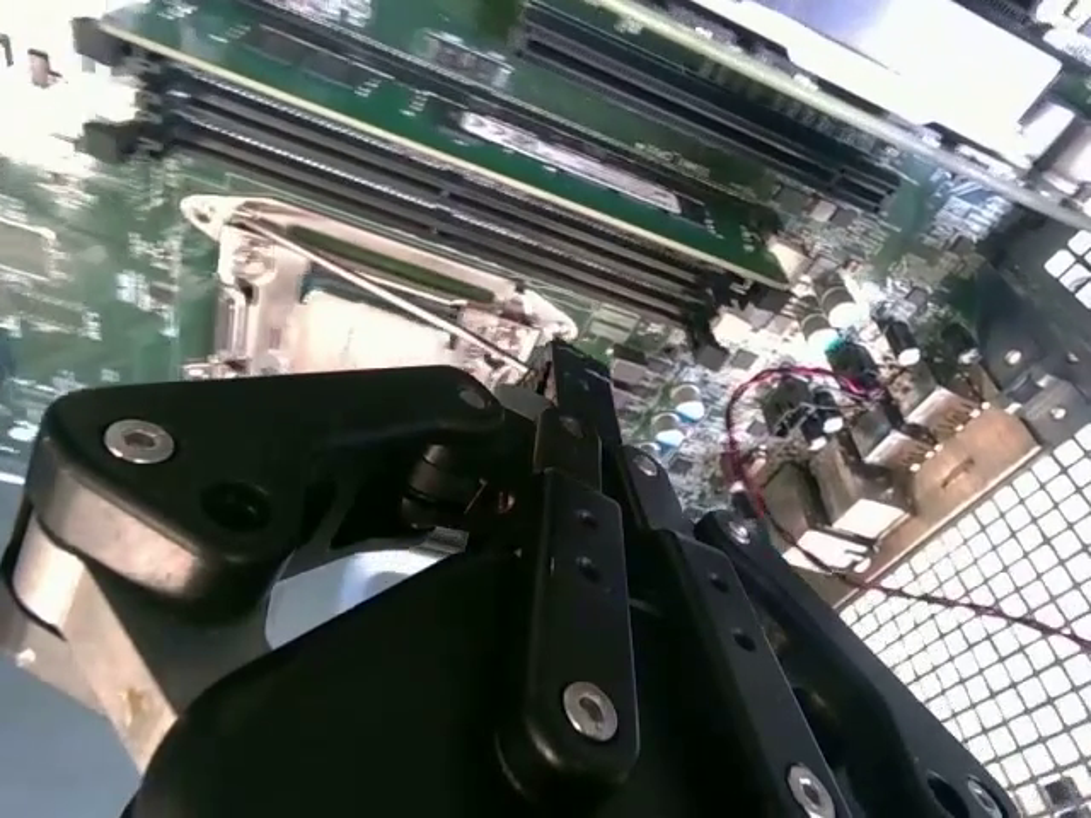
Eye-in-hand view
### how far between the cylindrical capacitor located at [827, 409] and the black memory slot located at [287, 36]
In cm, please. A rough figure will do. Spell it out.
sixteen centimetres

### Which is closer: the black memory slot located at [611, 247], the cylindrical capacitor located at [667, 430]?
the black memory slot

